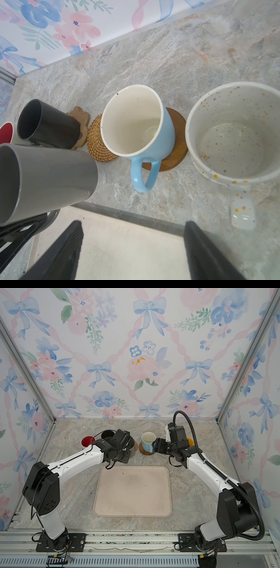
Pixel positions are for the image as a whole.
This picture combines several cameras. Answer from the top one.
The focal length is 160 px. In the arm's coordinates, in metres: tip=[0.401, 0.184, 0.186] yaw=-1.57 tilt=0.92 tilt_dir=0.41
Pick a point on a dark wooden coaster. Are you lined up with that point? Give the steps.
Dark wooden coaster: at (177, 150)
Going straight down, the gripper lands at: (183, 212)
Offset right in the image ≈ 0.002 m
Offset up in the image ≈ 0.087 m
Image right, in the arm's axes = (cos(yaw), sin(yaw)) = (cos(-1.57), sin(-1.57)) = (0.001, -1.000)
Image up, in the arm's axes = (-sin(yaw), cos(yaw)) = (1.000, 0.001)
Move = offset right · image right + offset up · image up = 0.002 · (0.001, -1.000) + 0.087 · (1.000, 0.001) = (0.087, -0.002) m
Goal = tip + move = (0.401, 0.184) + (0.087, -0.002) = (0.488, 0.182) m
Distance to move = √(0.087² + (-0.002)²) = 0.087 m
Lined up (within 0.02 m)? 0.087 ≥ 0.02, so no
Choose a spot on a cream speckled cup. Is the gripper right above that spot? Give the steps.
Cream speckled cup: at (242, 130)
Going straight down, the gripper lands at: (183, 212)
Offset right in the image ≈ 0.094 m
Offset up in the image ≈ 0.100 m
Image right, in the arm's axes = (cos(yaw), sin(yaw)) = (cos(-1.57), sin(-1.57)) = (0.001, -1.000)
Image up, in the arm's axes = (-sin(yaw), cos(yaw)) = (1.000, 0.001)
Move = offset right · image right + offset up · image up = 0.094 · (0.001, -1.000) + 0.100 · (1.000, 0.001) = (0.100, -0.094) m
Goal = tip + move = (0.401, 0.184) + (0.100, -0.094) = (0.501, 0.090) m
Distance to move = √(0.100² + (-0.094)²) = 0.137 m
Lined up (within 0.02 m)? 0.137 ≥ 0.02, so no
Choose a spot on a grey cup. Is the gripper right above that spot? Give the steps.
Grey cup: at (37, 179)
Going straight down, the gripper lands at: (183, 212)
Offset right in the image ≈ -0.112 m
Offset up in the image ≈ 0.035 m
Image right, in the arm's axes = (cos(yaw), sin(yaw)) = (cos(-1.57), sin(-1.57)) = (0.001, -1.000)
Image up, in the arm's axes = (-sin(yaw), cos(yaw)) = (1.000, 0.001)
Move = offset right · image right + offset up · image up = -0.112 · (0.001, -1.000) + 0.035 · (1.000, 0.001) = (0.035, 0.112) m
Goal = tip + move = (0.401, 0.184) + (0.035, 0.112) = (0.436, 0.296) m
Distance to move = √(0.035² + 0.112²) = 0.117 m
Lined up (within 0.02 m)? 0.117 ≥ 0.02, so no
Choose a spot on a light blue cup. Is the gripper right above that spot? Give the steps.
Light blue cup: at (139, 125)
Going straight down, the gripper lands at: (183, 212)
Offset right in the image ≈ -0.048 m
Offset up in the image ≈ 0.124 m
Image right, in the arm's axes = (cos(yaw), sin(yaw)) = (cos(-1.57), sin(-1.57)) = (0.001, -1.000)
Image up, in the arm's axes = (-sin(yaw), cos(yaw)) = (1.000, 0.001)
Move = offset right · image right + offset up · image up = -0.048 · (0.001, -1.000) + 0.124 · (1.000, 0.001) = (0.124, 0.048) m
Goal = tip + move = (0.401, 0.184) + (0.124, 0.048) = (0.525, 0.232) m
Distance to move = √(0.124² + 0.048²) = 0.133 m
Lined up (within 0.02 m)? 0.133 ≥ 0.02, so no
